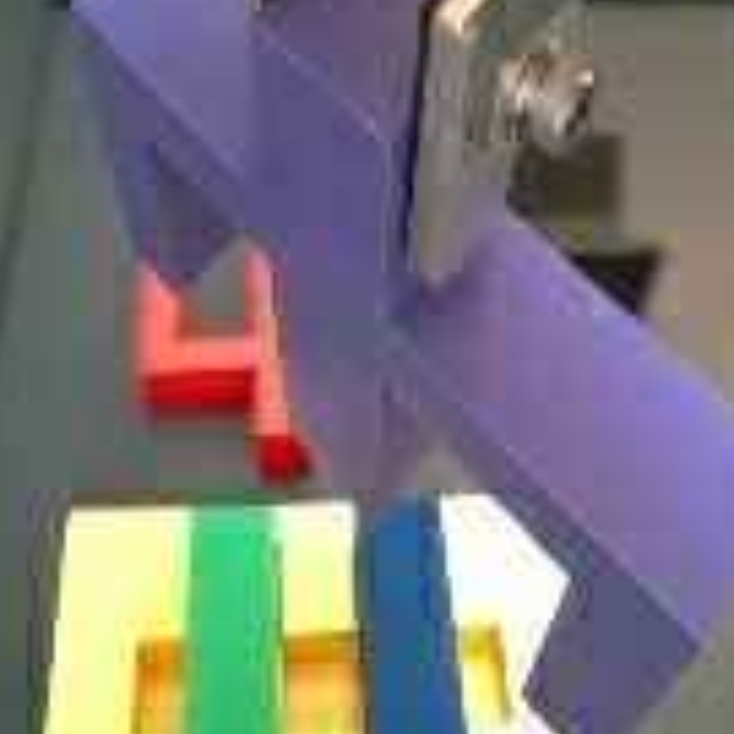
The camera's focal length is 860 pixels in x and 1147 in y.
1. Which sits further from the lens, point 687,644 or point 546,301?
A) point 546,301
B) point 687,644
A
2. Which is at a greater distance from the camera, point 19,176 or point 600,57?
A) point 19,176
B) point 600,57
B
3. Given point 595,432 and point 24,247, return the one farther from the camera.
A) point 24,247
B) point 595,432
A
4. What's the z-distance of point 492,671 from the camera?
A) 39.2cm
B) 21.7cm
C) 6.6cm
D) 12.0cm
A
5. How far is it from point 19,176 over to point 600,57?
A) 41.7cm
B) 76.5cm
C) 22.7cm
A
